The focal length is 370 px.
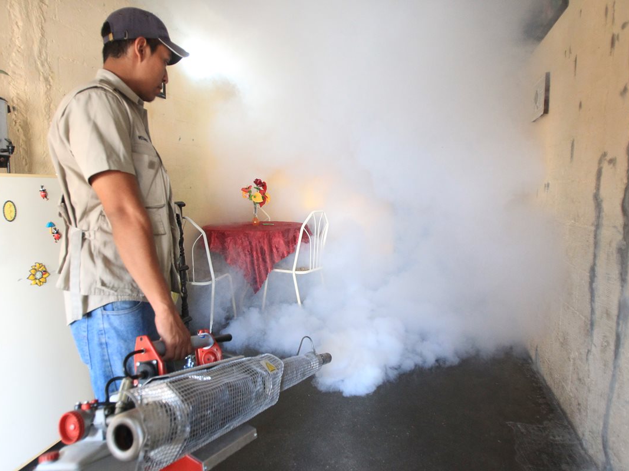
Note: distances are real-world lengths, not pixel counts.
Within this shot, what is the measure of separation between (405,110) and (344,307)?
179cm

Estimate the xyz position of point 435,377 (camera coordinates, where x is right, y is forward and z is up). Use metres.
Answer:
(0.73, 2.28, -0.86)

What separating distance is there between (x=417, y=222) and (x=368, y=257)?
62 centimetres

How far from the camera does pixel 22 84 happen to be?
75.6 inches

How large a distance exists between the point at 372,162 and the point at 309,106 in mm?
858

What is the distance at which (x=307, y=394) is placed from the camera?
82.8 inches

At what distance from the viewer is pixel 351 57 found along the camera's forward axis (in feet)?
11.1

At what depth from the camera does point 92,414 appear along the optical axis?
0.60 m

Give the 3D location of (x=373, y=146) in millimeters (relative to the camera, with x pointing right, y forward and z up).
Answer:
(581, 3689, 877)

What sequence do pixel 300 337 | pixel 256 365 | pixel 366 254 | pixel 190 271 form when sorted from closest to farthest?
pixel 256 365, pixel 300 337, pixel 190 271, pixel 366 254

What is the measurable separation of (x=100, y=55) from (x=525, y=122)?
2.90 metres

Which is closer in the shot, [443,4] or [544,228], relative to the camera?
[544,228]

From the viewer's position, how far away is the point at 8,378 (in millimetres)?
1414

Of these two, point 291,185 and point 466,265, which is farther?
point 291,185

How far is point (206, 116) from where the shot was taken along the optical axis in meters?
3.60

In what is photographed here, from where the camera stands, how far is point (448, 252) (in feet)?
10.6

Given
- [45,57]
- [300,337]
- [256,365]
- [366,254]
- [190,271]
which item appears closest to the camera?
[256,365]

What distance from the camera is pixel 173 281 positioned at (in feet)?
3.54

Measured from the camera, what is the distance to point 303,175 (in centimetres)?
412

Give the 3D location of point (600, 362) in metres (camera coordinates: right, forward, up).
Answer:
(1.11, 1.47, -0.49)

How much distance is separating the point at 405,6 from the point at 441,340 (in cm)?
261

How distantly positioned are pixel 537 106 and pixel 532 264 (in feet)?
3.29

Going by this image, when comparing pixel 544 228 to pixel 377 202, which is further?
pixel 377 202
